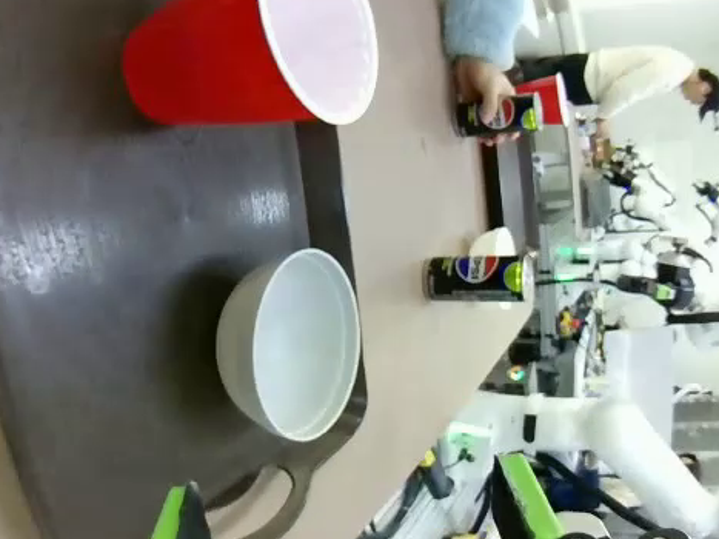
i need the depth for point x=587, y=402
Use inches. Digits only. 40.9
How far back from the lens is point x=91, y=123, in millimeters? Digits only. 244
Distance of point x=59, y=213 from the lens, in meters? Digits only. 0.229
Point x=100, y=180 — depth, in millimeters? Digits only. 250
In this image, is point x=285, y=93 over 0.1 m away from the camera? Yes
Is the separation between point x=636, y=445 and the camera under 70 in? Yes
